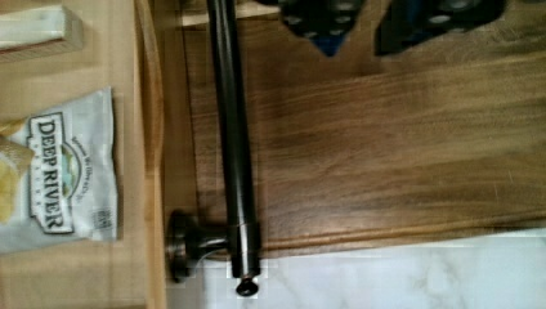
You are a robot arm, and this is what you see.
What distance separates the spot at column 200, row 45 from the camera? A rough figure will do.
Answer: Estimated at 0.38 m.
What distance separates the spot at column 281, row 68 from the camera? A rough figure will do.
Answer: Estimated at 0.37 m.
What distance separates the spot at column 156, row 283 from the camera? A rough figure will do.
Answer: Estimated at 0.25 m.
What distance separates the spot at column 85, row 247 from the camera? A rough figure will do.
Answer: Estimated at 0.34 m.
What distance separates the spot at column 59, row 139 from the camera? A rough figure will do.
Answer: Estimated at 0.33 m.
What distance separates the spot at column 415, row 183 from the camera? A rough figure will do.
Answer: Estimated at 0.35 m.
